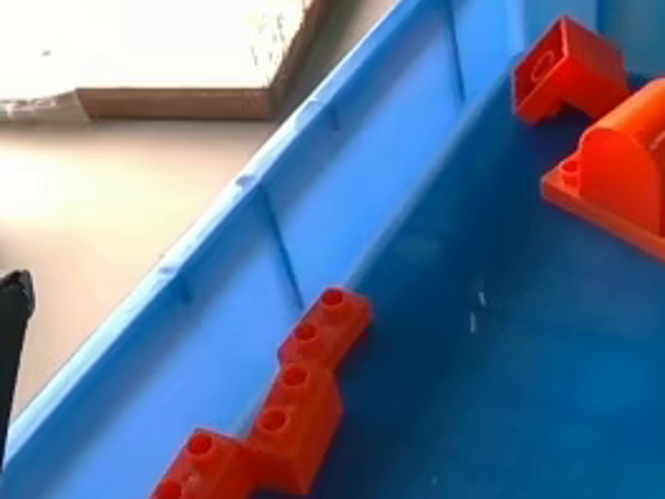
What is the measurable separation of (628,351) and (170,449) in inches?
4.84

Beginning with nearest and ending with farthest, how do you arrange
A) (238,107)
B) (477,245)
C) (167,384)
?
(167,384) < (477,245) < (238,107)

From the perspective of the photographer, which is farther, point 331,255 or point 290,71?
point 290,71

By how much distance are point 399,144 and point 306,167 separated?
0.163 ft

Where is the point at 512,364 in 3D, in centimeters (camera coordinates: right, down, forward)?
(4.9, 3.1, 27.1)

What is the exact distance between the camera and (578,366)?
267 millimetres

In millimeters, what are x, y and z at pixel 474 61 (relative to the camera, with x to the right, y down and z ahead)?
(49, -65, 349)

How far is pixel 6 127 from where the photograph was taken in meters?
0.418

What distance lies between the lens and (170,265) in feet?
0.789

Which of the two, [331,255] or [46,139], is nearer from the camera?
[331,255]

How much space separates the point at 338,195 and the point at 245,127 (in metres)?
0.099

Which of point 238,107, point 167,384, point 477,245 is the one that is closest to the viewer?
point 167,384

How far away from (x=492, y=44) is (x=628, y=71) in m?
0.049

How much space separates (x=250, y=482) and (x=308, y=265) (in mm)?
65

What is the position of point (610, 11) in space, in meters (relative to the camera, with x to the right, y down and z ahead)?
(0.097, -0.083, 0.349)

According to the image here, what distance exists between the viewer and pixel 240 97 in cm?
37.0

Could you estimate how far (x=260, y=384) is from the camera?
0.271 metres

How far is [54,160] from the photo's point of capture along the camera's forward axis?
1.289 ft

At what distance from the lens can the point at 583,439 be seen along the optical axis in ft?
0.819

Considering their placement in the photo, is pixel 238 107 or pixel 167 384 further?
pixel 238 107

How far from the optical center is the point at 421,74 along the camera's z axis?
0.321 meters

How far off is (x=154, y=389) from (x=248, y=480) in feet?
0.111

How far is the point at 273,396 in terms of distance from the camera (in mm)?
255
